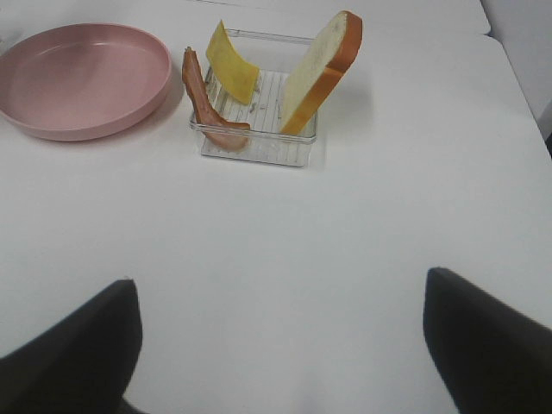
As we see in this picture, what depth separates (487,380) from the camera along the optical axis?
0.09m

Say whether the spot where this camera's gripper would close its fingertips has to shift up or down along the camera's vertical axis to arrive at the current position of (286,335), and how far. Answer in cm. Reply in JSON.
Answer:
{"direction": "down", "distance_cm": 8.8}

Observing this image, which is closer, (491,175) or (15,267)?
(15,267)

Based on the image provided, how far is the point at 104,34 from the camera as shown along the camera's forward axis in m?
0.58

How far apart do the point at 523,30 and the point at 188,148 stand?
1.600 feet

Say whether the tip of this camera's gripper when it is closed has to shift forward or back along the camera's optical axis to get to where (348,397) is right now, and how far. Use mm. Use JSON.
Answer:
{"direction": "forward", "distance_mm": 209}

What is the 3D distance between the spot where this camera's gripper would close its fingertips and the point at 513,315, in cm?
5.8

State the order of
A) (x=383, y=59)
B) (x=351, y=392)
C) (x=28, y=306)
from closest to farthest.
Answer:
(x=351, y=392)
(x=28, y=306)
(x=383, y=59)

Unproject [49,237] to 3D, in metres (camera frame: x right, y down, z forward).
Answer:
(-0.210, 0.044, 0.402)

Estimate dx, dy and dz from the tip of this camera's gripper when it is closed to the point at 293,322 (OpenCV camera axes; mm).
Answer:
(15, 79, 243)

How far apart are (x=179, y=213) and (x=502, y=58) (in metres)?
0.52

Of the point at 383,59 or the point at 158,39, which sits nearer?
the point at 158,39

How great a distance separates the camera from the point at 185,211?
42.9 centimetres

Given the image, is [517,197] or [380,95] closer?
[517,197]

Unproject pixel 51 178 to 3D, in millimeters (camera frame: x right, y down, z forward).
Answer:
(-231, -13, 446)

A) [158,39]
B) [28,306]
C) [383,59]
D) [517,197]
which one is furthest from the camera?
[383,59]

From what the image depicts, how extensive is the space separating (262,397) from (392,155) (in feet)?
0.97

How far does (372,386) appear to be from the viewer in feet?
1.10

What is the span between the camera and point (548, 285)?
0.40m

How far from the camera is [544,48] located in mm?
544

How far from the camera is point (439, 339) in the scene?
11.1cm

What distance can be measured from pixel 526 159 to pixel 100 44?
0.55m

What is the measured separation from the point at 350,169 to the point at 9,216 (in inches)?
13.63

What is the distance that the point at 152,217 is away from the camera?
423 mm

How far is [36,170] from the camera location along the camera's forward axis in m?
0.45

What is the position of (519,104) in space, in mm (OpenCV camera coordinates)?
(318, -112, 568)

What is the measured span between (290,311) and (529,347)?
30.2 cm
